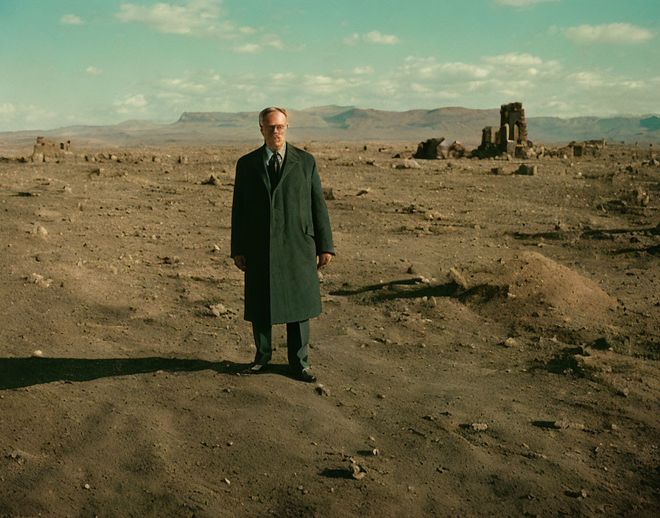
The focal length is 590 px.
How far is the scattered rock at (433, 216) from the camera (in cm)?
1144.5
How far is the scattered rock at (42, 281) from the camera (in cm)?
607.4
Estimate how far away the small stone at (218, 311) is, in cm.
595.3
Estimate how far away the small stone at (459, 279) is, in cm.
669.9
